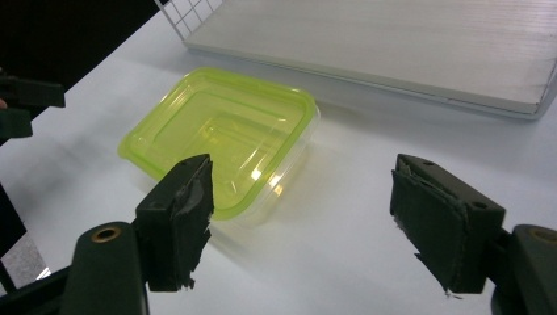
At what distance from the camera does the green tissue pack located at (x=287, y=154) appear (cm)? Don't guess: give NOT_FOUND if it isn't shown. NOT_FOUND
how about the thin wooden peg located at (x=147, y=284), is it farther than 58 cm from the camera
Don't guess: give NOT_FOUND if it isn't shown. NOT_FOUND
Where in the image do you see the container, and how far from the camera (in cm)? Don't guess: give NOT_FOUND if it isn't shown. (x=223, y=141), 25.5 cm
